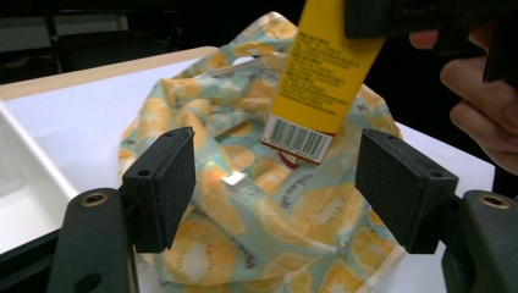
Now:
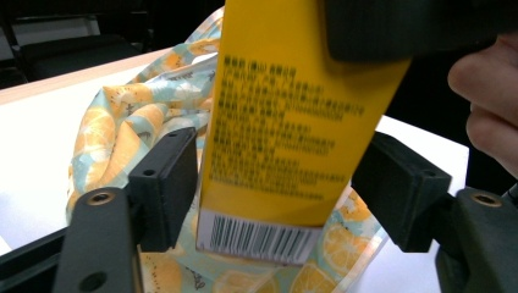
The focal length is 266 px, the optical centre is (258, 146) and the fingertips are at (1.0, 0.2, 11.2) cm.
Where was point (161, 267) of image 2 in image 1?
[216, 246]
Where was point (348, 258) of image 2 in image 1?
[375, 258]
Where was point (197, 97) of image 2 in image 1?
[236, 95]
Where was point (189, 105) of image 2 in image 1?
[228, 103]
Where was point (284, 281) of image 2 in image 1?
[317, 273]
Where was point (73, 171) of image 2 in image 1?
[136, 153]
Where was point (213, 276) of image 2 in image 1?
[267, 256]
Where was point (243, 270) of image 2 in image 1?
[299, 252]
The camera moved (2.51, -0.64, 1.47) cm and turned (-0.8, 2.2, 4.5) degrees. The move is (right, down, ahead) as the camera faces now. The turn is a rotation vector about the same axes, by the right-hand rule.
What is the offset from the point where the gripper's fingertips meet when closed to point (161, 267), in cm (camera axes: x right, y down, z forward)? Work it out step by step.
Match in image 1: (216, 246)
Lens distortion: small
With the camera's turn undone = (216, 246) rotated by (0.8, -2.2, -4.5) degrees = (214, 246)
Shift in x = 214 - 161 = 53 px
Pixels from centre = 214 - 258 = -44 px
Depth = (focal length × move right - pixels from centre × move ahead) / shift = (266 × 2.51 - (-44) × 1.47) / 53 = (667.66 - (-64.68)) / 53 = 732.34 / 53 = 13.8 cm
Right of the camera = (x - centre x) × depth / focal length = (161 - 258) × 13.8 / 266 = -5.0 cm
Down from the camera = (y - centre y) × depth / focal length = (267 - 146) × 13.8 / 266 = 6.3 cm
Offset = (right, down, depth) - fingertips = (-5.0, 6.3, 13.8) - (1.0, 0.2, 11.2) = (-6.0, 6.1, 2.6) cm
Would the fingertips close on that exact spot? no
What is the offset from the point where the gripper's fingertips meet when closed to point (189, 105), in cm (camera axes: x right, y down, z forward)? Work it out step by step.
Match in image 1: (228, 103)
Lens distortion: small
With the camera's turn undone = (228, 103) rotated by (0.8, -2.2, -4.5) degrees = (214, 102)
Shift in x = 214 - 189 = 25 px
Pixels from centre = 214 - 258 = -44 px
Depth = (focal length × move right - pixels from centre × move ahead) / shift = (266 × 2.51 - (-44) × 1.47) / 25 = (667.66 - (-64.68)) / 25 = 732.34 / 25 = 29.3 cm
Right of the camera = (x - centre x) × depth / focal length = (189 - 258) × 29.3 / 266 = -7.6 cm
Down from the camera = (y - centre y) × depth / focal length = (105 - 146) × 29.3 / 266 = -4.5 cm
Offset = (right, down, depth) - fingertips = (-7.6, -4.5, 29.3) - (1.0, 0.2, 11.2) = (-8.6, -4.7, 18.1) cm
Would the fingertips close on that exact spot? no
